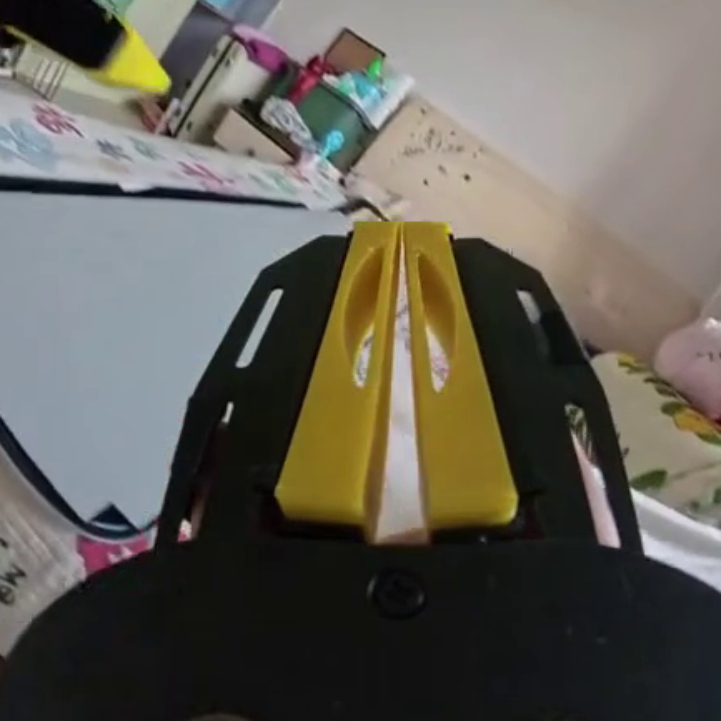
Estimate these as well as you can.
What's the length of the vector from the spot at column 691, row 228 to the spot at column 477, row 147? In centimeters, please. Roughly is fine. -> 243 centimeters.
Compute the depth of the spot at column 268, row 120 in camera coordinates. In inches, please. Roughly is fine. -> 160 inches.
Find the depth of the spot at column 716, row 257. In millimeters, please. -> 3840 millimeters.
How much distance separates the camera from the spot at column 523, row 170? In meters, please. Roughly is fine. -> 4.31 meters.
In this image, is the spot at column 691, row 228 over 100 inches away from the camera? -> Yes.
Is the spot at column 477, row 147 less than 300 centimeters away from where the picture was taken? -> No.
